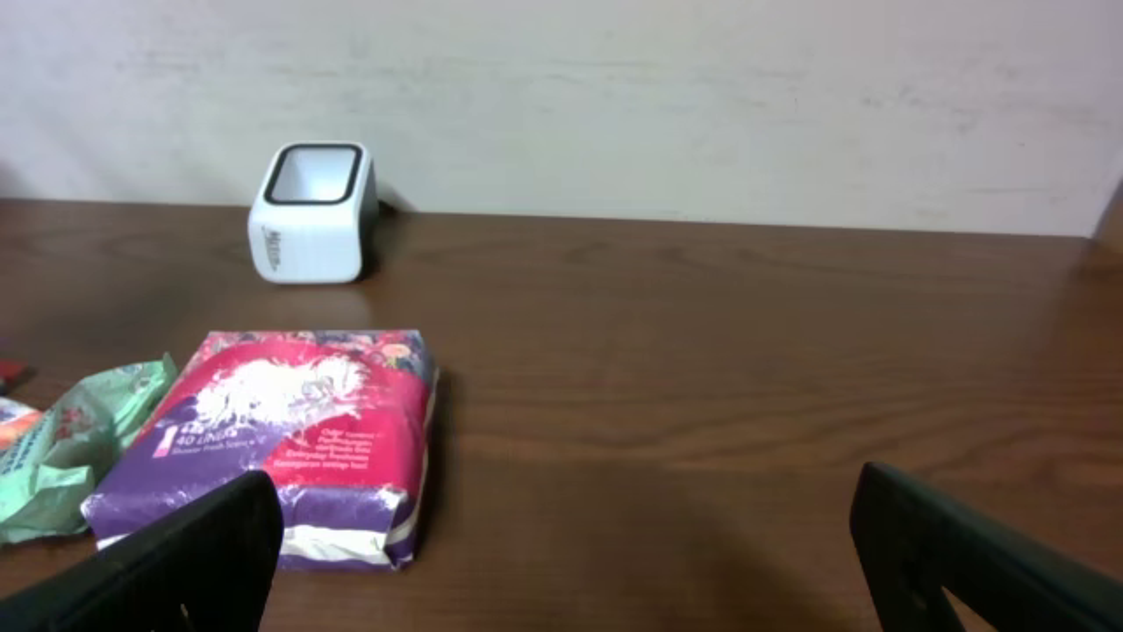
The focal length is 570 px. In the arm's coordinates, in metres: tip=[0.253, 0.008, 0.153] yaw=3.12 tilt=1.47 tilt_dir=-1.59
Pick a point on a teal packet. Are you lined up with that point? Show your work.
Teal packet: pixel (60, 457)
Where the gripper would land if lowered vertically: below the image
Error right in the image ≈ -0.225 m
Error up in the image ≈ 0.121 m
Image right, in the arm's axes = (cos(yaw), sin(yaw)) = (cos(3.12), sin(3.12)) = (-1.000, 0.022)
Image up, in the arm's axes = (-sin(yaw), cos(yaw)) = (-0.022, -1.000)
Move = error right · image right + error up · image up = -0.225 · (-1.000, 0.022) + 0.121 · (-0.022, -1.000) = (0.222, -0.126) m
Goal = tip + move = (0.253, 0.008) + (0.222, -0.126) = (0.475, -0.118) m
Length of the move = √(0.222² + (-0.126)²) = 0.255 m
Lined up (within 0.02 m)? 0.255 ≥ 0.02, so no
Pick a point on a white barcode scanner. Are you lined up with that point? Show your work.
White barcode scanner: pixel (313, 211)
Where the gripper would land if lowered vertically: below the image
Error right in the image ≈ -0.198 m
Error up in the image ≈ 0.365 m
Image right, in the arm's axes = (cos(yaw), sin(yaw)) = (cos(3.12), sin(3.12)) = (-1.000, 0.022)
Image up, in the arm's axes = (-sin(yaw), cos(yaw)) = (-0.022, -1.000)
Move = error right · image right + error up · image up = -0.198 · (-1.000, 0.022) + 0.365 · (-0.022, -1.000) = (0.190, -0.369) m
Goal = tip + move = (0.253, 0.008) + (0.190, -0.369) = (0.443, -0.361) m
Length of the move = √(0.190² + (-0.369)²) = 0.415 m
Lined up (within 0.02 m)? 0.415 ≥ 0.02, so no
